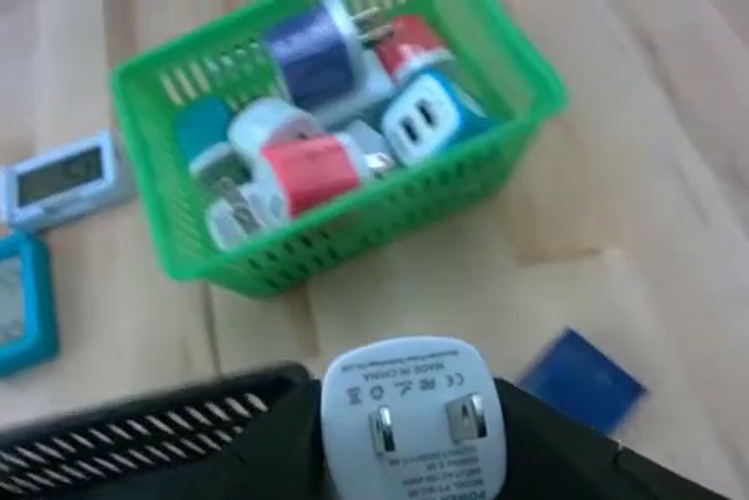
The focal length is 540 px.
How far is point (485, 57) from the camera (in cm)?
21.5
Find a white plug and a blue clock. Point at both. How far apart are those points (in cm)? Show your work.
White plug: at (411, 409), depth ~ 8.8 cm
Blue clock: at (9, 272), depth ~ 24.6 cm
Difference across the image ~ 17.2 cm
Depth difference = 24.6 - 8.8 = 15.8 cm
Total distance = sqrt(difference across the image**2 + depth difference**2) = sqrt(17.2**2 + 15.8**2) = 23.4 cm
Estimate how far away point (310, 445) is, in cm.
8.0
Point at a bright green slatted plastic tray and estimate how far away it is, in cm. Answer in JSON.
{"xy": [212, 60], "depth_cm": 23.2}
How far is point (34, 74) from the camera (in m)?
0.315
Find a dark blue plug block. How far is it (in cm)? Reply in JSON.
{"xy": [575, 380], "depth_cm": 18.4}
